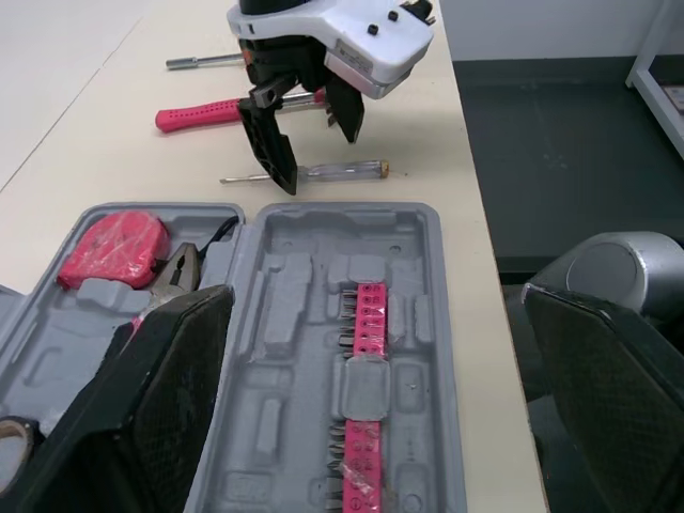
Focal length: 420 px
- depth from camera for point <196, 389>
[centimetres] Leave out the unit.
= 7.5
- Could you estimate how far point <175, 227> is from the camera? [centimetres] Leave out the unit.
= 28.9
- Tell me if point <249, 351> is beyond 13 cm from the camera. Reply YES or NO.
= YES.
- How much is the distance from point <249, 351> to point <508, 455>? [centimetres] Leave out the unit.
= 13.8
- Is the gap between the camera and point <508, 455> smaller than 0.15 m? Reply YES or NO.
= NO.
